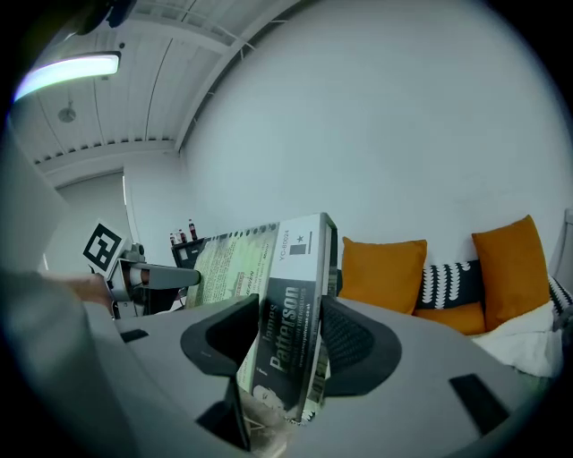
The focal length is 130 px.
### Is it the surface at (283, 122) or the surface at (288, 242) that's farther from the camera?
the surface at (283, 122)

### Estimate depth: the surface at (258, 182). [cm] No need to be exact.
about 101 centimetres

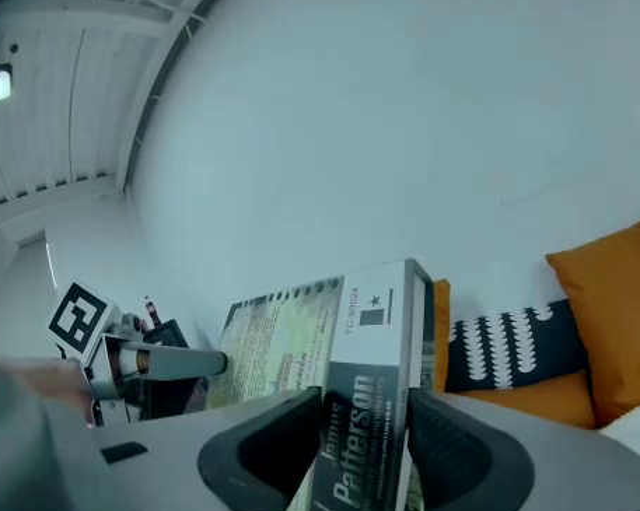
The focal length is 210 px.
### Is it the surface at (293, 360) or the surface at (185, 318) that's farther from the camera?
the surface at (185, 318)

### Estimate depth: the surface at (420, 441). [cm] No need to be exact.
about 7 centimetres

